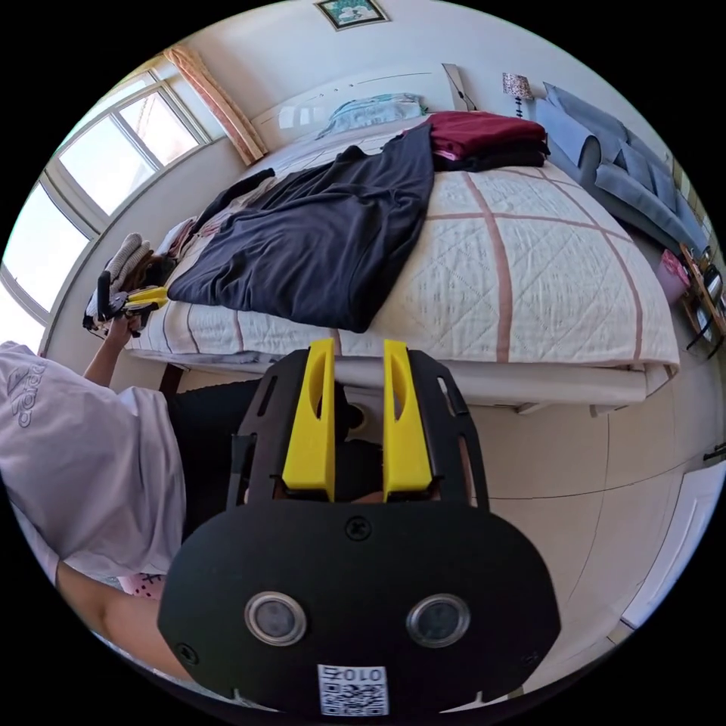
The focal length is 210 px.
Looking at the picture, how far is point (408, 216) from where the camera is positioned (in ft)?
0.775

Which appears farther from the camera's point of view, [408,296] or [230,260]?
[230,260]

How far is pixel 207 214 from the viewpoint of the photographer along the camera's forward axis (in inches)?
21.29

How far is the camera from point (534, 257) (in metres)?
0.170

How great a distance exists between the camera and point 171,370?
49.94 inches

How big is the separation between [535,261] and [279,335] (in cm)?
35.4

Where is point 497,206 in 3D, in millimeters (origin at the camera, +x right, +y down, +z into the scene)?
(199, -237, 214)

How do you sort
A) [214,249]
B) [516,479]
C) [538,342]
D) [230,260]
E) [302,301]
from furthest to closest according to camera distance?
[516,479] > [214,249] > [230,260] > [302,301] > [538,342]

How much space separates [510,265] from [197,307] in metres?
0.572

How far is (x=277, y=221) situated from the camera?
343mm

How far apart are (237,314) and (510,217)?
0.456 meters

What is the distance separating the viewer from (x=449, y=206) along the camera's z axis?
241mm

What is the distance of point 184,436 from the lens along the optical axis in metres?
0.303

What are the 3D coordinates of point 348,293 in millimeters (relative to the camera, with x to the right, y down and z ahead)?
(-14, -83, 222)

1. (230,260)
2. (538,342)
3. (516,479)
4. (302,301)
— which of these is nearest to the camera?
(538,342)

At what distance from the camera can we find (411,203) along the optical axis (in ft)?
0.774

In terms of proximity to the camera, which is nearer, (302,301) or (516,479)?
(302,301)

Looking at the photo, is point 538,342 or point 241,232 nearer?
point 538,342

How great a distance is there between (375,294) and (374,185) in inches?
12.32

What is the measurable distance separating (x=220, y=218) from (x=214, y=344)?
562 millimetres

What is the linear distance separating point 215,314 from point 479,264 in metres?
0.447

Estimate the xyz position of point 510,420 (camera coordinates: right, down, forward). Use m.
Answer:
(0.565, 0.194, 0.669)

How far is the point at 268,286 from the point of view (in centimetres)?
26.9
